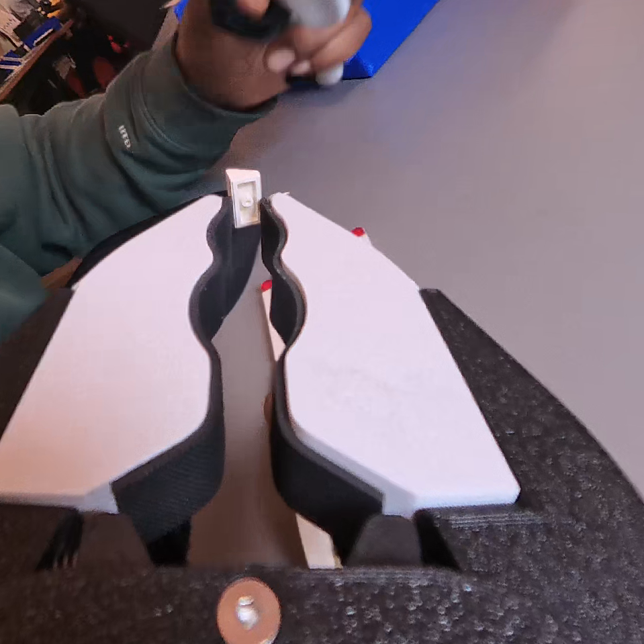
How far back from the lens is pixel [501, 320]?
1) 5.4 cm
2) 45.2 cm
3) 22.2 cm
4) 10.9 cm
Answer: 3
How far back from the lens is pixel [264, 84]?
1) 29.1 cm
2) 49.6 cm
Answer: 1
How far back from the lens is pixel [513, 192]?
1) 25.7 cm
2) 12.6 cm
Answer: 1
How far back from the lens is pixel [528, 519]?
1) 14.6 cm
2) 6.9 cm
Answer: 2
